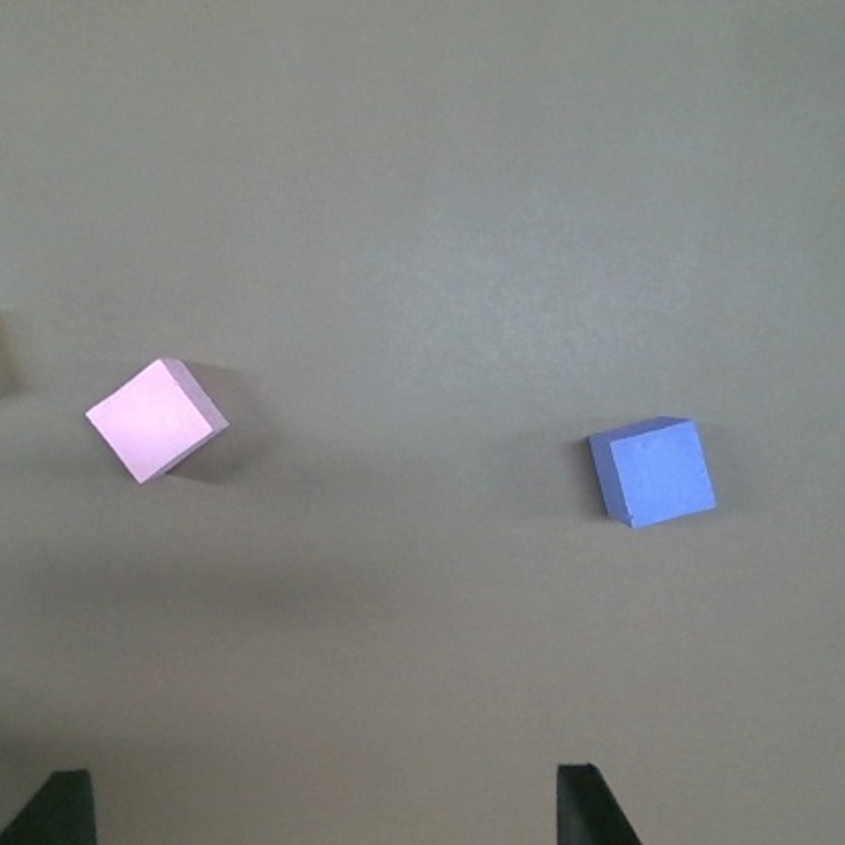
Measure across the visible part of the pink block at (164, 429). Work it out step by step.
Physical size ≈ 6.4 cm
Edges: (128, 380), (186, 458)
Size in pixels = √((186 - 128)² + (458 - 380)²) = 97 px
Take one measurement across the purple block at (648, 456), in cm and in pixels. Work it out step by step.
Physical size ≈ 6.9 cm
Edges: (639, 422), (666, 520)
Size in pixels = √((666 - 639)² + (520 - 422)²) = 102 px
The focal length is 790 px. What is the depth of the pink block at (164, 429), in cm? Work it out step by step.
Distance from the camera = focal length · physical size / size in pixels = 790 · 6.4 / 97 = 52.1 cm
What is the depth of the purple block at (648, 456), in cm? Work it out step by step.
Distance from the camera = focal length · physical size / size in pixels = 790 · 6.9 / 102 = 53.4 cm
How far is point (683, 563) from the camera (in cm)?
58.9
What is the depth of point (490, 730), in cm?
61.0
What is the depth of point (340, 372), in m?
0.57
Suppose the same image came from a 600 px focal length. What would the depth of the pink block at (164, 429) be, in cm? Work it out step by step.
Distance from the camera = focal length · physical size / size in pixels = 600 · 6.4 / 97 = 39.6 cm
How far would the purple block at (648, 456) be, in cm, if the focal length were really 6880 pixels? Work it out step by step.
Distance from the camera = focal length · physical size / size in pixels = 6880 · 6.9 / 102 = 465.4 cm
